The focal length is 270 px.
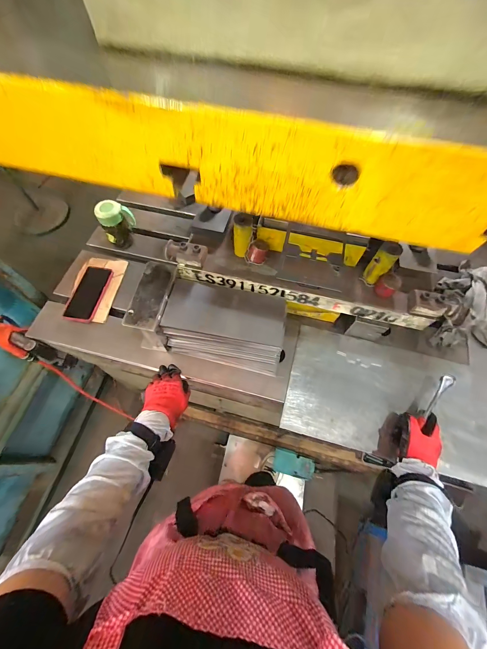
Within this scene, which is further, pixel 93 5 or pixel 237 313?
pixel 237 313

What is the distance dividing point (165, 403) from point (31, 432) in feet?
3.229

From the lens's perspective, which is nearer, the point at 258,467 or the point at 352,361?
the point at 352,361

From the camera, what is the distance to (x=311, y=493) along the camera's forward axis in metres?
1.390

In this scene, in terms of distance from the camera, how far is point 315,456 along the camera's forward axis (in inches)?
51.36

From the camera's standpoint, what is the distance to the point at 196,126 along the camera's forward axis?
0.706ft

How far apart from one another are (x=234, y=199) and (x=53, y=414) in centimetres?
139.5

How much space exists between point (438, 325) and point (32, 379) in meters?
1.379

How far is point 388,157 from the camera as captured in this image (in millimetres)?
200

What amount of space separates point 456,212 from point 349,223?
8.4cm

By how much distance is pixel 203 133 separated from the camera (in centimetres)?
21.9

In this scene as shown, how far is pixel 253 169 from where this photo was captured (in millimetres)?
236

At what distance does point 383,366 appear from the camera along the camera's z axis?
0.649m

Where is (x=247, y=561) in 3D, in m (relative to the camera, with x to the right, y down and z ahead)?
(0.004, 0.227, 0.260)

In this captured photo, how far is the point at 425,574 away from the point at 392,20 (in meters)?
0.529

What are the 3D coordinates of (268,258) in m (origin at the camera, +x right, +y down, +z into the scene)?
(0.058, -0.157, 0.625)

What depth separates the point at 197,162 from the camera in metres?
0.243

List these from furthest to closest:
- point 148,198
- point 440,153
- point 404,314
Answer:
1. point 148,198
2. point 404,314
3. point 440,153

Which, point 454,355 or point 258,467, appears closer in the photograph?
point 454,355

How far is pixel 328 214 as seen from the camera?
25.8cm

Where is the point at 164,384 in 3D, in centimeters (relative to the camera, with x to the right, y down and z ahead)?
(-16.1, 12.1, 54.9)

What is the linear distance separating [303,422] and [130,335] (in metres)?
0.520

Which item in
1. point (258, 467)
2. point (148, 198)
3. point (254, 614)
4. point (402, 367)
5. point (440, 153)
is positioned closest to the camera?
point (440, 153)
